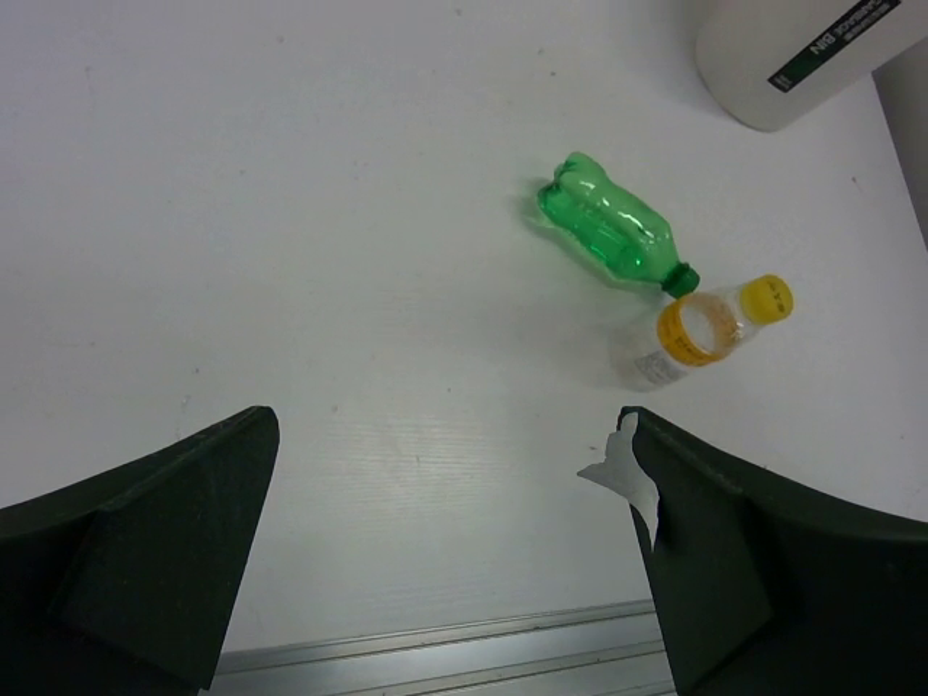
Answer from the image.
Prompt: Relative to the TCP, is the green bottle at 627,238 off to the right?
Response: Yes.

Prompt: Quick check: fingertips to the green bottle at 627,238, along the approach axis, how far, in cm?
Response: 29.3 cm.

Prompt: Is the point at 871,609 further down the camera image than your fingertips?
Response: Yes.

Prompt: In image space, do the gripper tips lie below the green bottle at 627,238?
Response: Yes.

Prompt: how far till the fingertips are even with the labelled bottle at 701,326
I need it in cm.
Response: 19.1 cm.

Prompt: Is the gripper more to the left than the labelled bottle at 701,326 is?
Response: Yes.

